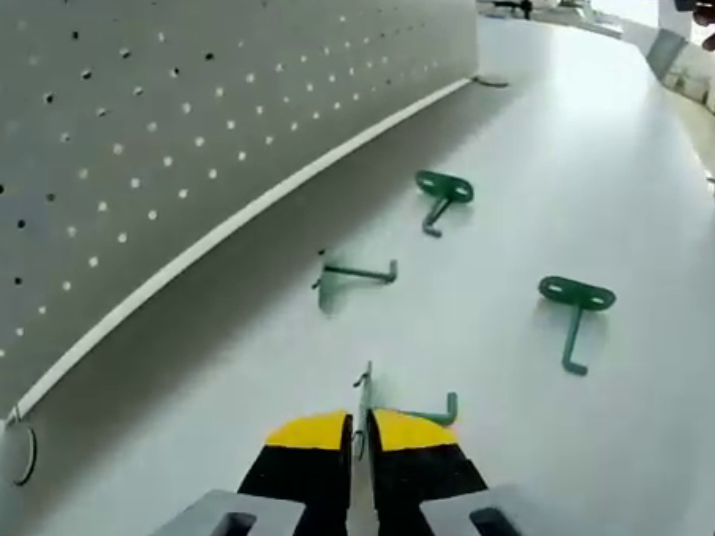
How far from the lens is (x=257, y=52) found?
19.3 centimetres

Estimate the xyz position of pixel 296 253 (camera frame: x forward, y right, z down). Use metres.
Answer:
(0.218, -0.040, -0.009)

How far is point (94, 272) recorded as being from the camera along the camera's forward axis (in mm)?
169

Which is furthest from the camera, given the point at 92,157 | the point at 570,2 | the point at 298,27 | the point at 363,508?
the point at 570,2

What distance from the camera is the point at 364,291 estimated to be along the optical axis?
188 mm

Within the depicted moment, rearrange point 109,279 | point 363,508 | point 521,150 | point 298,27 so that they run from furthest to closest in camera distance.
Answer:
point 521,150, point 298,27, point 109,279, point 363,508

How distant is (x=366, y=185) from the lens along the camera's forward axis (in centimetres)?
26.3

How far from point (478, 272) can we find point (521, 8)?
2.162 metres

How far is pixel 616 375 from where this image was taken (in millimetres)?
124

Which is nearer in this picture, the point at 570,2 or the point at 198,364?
the point at 198,364

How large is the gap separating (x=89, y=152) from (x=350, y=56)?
22.6 cm

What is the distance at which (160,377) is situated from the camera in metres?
0.163

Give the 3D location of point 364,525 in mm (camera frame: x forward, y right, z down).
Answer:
(104, 3, 102)

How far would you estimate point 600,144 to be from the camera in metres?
0.272

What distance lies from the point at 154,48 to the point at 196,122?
0.198 feet

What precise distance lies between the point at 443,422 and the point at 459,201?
15.3 cm

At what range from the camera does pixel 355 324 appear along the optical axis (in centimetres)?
17.4

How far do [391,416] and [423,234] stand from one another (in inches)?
5.35

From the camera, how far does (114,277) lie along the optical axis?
18.3 cm

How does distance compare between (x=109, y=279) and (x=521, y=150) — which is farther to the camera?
(x=521, y=150)

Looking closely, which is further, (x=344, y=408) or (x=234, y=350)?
(x=234, y=350)

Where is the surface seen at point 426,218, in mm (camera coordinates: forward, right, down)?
(220, 46, -32)
